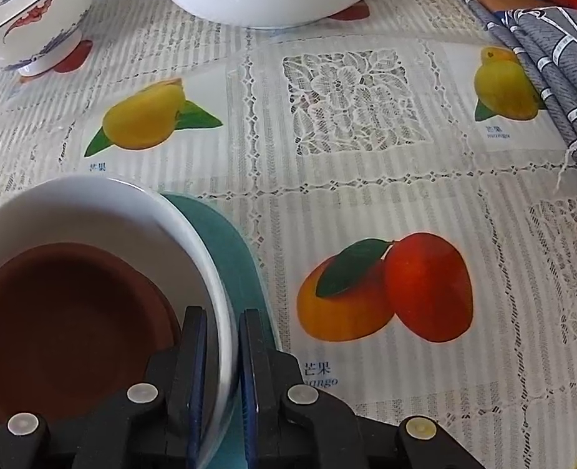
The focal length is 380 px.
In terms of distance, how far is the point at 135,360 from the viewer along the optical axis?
111mm

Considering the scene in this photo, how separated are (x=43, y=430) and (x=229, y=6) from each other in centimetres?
24.6

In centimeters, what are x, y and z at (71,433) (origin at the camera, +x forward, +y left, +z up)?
(6.4, 4.4, -4.3)

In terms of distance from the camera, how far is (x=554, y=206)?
18.1 centimetres

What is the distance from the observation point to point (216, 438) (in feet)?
0.294

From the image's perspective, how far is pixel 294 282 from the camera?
17.6 centimetres

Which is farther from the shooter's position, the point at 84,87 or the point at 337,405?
the point at 84,87

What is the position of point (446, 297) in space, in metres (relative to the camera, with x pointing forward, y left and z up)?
(0.167, -0.074, -0.029)

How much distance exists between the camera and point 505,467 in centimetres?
12.9

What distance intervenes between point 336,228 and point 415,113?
0.303ft

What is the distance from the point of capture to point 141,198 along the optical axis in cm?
11.5

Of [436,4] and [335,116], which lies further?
[436,4]

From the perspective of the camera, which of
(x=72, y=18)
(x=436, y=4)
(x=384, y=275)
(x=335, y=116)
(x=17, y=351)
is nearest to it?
(x=17, y=351)

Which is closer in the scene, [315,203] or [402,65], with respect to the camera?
[315,203]

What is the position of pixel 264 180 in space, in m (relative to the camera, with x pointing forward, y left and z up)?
(0.201, 0.012, 0.028)

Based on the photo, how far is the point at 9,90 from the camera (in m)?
0.273

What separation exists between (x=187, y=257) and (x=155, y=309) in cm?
1.9

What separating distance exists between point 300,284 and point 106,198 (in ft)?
0.307

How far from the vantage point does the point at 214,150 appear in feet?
0.700

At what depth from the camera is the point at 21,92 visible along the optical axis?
0.875 ft

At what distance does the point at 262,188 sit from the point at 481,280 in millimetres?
121

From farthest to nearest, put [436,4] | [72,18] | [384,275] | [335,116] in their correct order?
1. [436,4]
2. [72,18]
3. [335,116]
4. [384,275]

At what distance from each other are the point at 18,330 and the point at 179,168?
132mm
